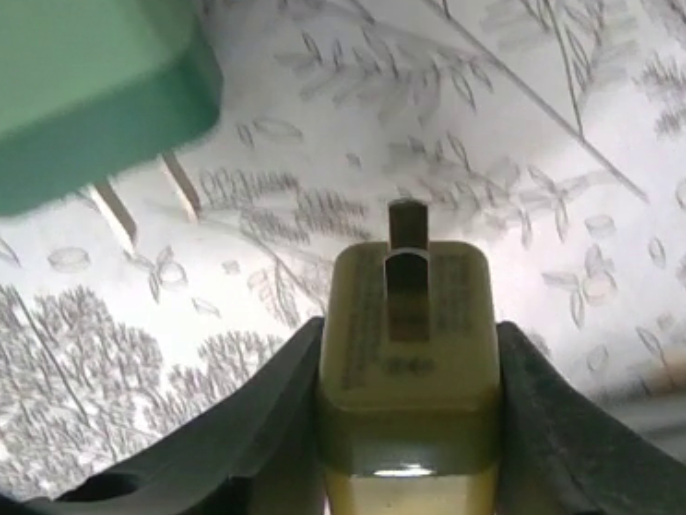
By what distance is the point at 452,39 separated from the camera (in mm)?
146

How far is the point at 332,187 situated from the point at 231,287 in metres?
0.032

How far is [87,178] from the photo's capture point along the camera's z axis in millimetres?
127

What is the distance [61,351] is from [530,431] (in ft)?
0.383

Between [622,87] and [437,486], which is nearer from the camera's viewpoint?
[437,486]

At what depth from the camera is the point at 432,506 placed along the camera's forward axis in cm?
12.0

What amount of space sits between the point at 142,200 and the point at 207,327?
0.034m

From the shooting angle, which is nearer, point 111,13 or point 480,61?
point 111,13

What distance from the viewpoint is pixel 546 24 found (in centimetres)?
14.6

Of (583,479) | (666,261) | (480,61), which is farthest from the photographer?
(666,261)

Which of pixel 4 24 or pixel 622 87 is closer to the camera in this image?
pixel 4 24

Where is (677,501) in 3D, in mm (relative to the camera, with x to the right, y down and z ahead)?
(29, 21, 66)

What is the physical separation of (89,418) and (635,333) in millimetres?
132

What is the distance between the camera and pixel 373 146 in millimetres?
157

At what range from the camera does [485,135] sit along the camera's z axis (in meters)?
0.159

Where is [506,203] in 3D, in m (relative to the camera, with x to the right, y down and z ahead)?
(0.035, -0.012, 0.168)

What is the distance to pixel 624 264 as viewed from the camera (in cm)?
18.1

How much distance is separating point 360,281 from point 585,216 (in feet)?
0.219

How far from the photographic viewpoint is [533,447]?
91 mm

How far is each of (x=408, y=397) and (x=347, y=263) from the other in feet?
0.106

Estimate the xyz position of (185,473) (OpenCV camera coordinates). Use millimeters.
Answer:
(-15, 21, 80)

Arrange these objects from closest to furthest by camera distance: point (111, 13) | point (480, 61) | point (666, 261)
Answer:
point (111, 13), point (480, 61), point (666, 261)

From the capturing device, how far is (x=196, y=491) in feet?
0.242
